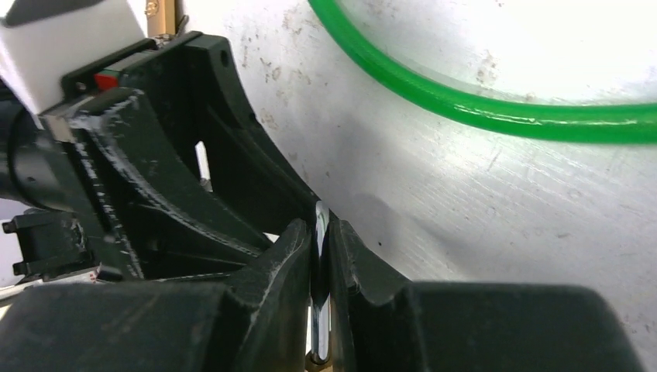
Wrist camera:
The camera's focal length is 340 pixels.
Seen from the camera, of pixel (269, 84) and pixel (239, 216) the further one is pixel (269, 84).
The actual distance between pixel (239, 216) and pixel (87, 222) is close to 5.7 centimeters.
Checking pixel (311, 41) against pixel (598, 107), the farther from the camera turns out to be pixel (311, 41).
